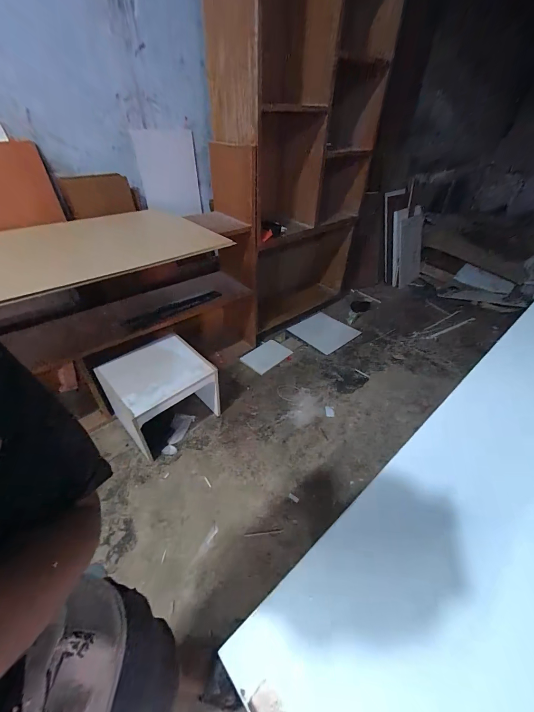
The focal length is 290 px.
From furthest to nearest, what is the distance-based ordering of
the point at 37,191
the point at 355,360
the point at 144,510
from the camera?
the point at 355,360 → the point at 37,191 → the point at 144,510

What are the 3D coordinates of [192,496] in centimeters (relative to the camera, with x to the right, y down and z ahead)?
(-33.6, 63.1, 128.9)

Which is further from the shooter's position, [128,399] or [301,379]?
[301,379]

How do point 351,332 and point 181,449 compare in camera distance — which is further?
point 351,332

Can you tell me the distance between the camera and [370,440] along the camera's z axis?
5.063ft

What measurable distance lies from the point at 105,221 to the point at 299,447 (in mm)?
1555

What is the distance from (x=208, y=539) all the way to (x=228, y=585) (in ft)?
0.573

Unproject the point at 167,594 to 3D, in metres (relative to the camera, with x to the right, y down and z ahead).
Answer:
(-0.350, 0.842, 1.012)

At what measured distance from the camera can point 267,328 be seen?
2171 mm

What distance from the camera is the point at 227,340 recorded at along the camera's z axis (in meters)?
1.991

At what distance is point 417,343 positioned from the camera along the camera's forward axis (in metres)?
2.245

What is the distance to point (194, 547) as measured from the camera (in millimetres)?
1127

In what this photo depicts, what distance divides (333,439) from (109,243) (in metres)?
1.590

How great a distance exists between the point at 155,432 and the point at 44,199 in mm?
1300

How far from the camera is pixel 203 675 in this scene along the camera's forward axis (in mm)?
859

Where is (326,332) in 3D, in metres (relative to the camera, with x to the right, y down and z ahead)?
(0.464, -0.181, 2.250)

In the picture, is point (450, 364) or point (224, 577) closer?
point (224, 577)

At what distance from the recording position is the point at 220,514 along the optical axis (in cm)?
123.2

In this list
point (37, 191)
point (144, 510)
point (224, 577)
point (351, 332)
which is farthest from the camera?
point (351, 332)

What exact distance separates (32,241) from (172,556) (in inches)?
63.57

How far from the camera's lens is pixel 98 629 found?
340 millimetres

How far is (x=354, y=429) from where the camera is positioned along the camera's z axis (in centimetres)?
159.1

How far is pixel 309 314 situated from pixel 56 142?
184.2 centimetres
